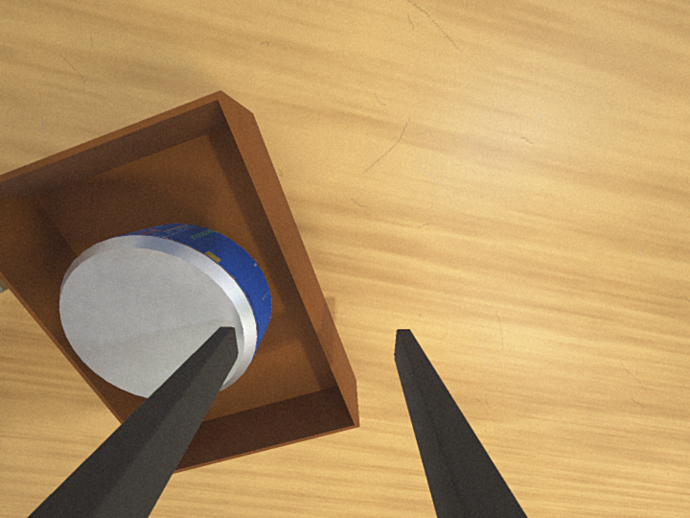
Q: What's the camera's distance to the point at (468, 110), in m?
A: Approx. 0.117 m
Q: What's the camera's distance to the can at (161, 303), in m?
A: Approx. 0.104 m
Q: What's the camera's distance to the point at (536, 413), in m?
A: Approx. 0.179 m
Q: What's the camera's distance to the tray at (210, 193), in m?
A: Approx. 0.124 m
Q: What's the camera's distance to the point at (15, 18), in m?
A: Approx. 0.104 m
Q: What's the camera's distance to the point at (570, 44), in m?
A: Approx. 0.110 m
